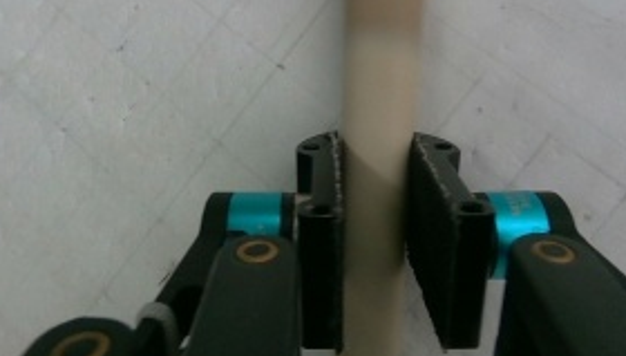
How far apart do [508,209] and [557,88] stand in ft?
0.134

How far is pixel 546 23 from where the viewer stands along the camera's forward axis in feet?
0.335

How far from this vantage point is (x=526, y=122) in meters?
0.102

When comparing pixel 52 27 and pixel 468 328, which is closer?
pixel 468 328

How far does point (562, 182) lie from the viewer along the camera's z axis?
0.101 metres

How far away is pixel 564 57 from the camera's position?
10.1cm

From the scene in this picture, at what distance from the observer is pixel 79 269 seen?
12.3cm

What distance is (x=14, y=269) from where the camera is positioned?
127mm

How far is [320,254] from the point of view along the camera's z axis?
0.233ft

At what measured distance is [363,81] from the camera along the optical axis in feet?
0.288

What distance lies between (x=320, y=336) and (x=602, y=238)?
0.210 feet

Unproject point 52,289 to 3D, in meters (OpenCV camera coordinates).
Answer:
(-0.065, 0.028, 0.125)

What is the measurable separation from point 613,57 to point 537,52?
0.015m

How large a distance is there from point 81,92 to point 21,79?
0.062 feet

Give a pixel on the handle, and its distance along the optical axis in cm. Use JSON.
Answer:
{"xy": [383, 23], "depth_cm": 9.9}

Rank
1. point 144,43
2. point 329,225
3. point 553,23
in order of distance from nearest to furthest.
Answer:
point 329,225, point 553,23, point 144,43

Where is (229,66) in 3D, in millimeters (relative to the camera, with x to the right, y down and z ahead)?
(-20, -27, 117)

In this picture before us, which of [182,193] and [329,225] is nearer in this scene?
[329,225]
